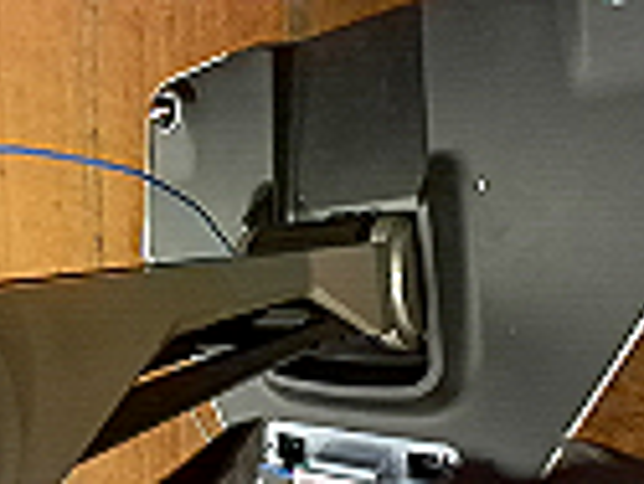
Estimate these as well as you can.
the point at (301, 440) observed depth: 498 millimeters
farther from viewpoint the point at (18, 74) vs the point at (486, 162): The point at (18, 74)
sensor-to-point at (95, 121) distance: 1155 millimeters
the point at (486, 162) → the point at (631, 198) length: 117 millimeters
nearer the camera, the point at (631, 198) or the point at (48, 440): The point at (48, 440)
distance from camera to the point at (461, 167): 424 millimeters
